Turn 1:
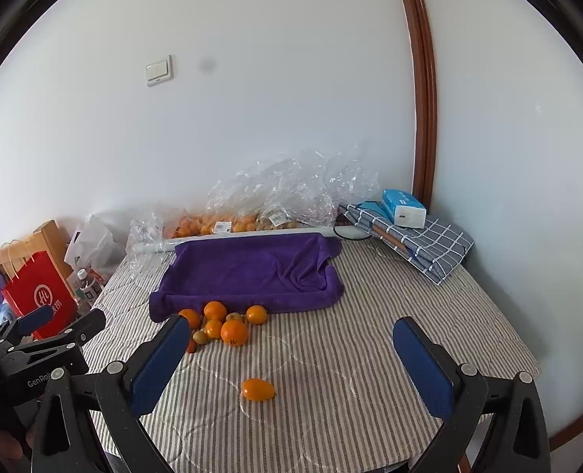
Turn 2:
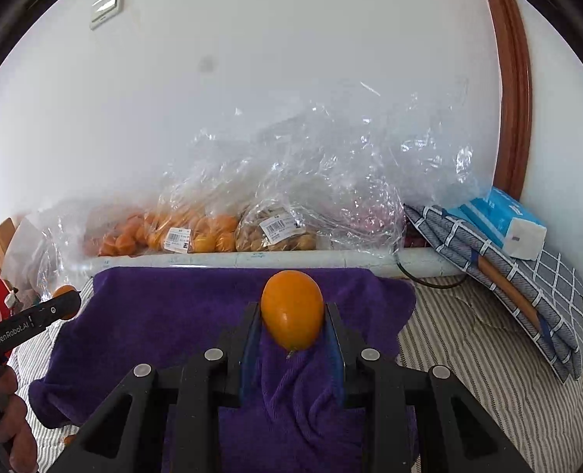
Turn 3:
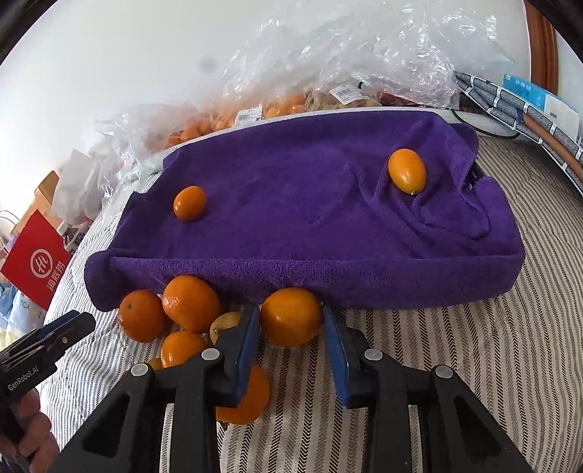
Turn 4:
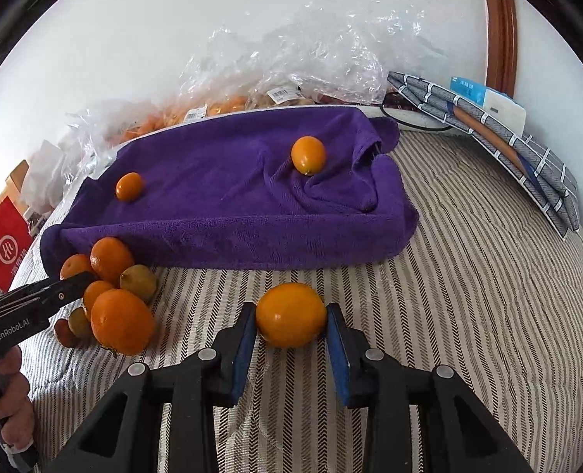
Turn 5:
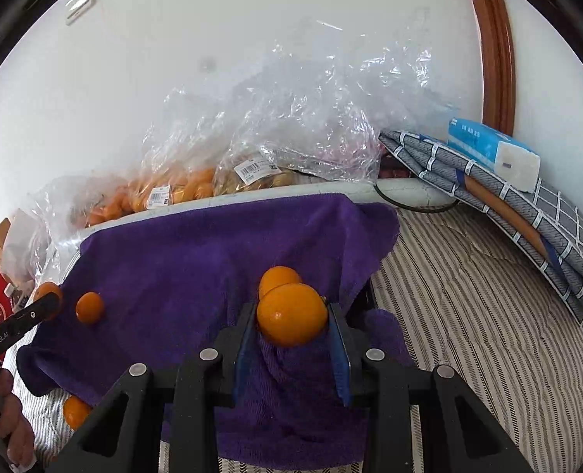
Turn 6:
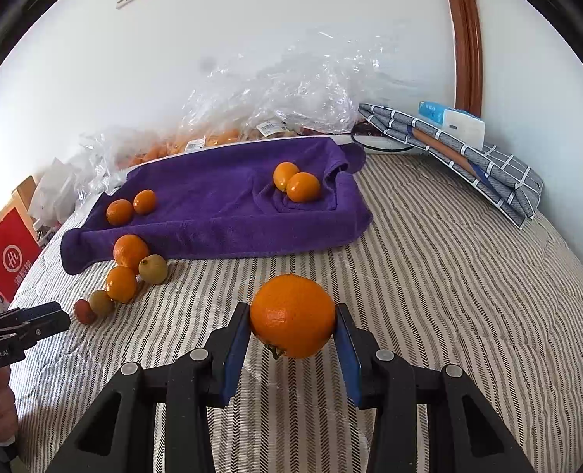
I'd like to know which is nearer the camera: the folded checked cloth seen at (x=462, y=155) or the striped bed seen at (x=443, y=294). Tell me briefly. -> It's the striped bed.
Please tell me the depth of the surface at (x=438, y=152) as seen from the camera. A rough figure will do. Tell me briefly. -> Looks like 11 inches.
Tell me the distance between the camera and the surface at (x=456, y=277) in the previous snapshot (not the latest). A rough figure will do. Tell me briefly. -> 7 inches.
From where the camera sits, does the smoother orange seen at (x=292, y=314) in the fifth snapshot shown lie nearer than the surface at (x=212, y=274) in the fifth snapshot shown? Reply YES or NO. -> YES.
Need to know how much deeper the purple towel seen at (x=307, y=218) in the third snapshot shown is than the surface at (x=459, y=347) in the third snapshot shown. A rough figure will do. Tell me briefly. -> Roughly 3 inches.
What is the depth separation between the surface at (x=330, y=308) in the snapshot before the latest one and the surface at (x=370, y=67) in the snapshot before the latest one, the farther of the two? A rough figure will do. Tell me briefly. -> It's 2 inches farther away.
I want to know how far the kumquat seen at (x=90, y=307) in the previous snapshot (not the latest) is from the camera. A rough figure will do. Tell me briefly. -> 6 inches, roughly.
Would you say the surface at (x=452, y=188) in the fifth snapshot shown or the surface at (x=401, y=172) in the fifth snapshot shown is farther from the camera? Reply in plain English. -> The surface at (x=401, y=172) in the fifth snapshot shown, by depth.
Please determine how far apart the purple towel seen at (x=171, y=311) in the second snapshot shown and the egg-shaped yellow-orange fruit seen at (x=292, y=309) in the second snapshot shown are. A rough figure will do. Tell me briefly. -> It's about 8 inches.
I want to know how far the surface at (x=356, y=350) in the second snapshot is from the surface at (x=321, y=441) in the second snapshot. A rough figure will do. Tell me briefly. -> Somewhere around 4 inches.
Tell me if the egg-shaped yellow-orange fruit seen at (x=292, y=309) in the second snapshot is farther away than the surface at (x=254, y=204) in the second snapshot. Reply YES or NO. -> NO.
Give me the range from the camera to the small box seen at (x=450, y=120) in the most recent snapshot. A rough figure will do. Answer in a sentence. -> The small box seen at (x=450, y=120) in the most recent snapshot sits about 12 inches away.
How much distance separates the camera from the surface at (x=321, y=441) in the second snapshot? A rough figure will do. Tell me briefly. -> Around 5 inches.
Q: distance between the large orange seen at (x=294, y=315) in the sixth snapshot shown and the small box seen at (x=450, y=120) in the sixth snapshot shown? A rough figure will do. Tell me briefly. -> Roughly 16 inches.
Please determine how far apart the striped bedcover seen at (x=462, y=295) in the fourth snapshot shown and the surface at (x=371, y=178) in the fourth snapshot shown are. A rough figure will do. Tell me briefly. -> It comes to 4 inches.
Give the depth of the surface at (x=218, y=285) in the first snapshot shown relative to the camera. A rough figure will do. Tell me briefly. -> That's 18 inches.
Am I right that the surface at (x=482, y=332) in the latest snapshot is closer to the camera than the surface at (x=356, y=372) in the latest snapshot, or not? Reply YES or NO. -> NO.
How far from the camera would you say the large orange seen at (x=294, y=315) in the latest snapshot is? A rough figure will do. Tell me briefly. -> Roughly 4 inches from the viewpoint.
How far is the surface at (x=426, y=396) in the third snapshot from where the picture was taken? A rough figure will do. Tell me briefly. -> Approximately 2 inches.
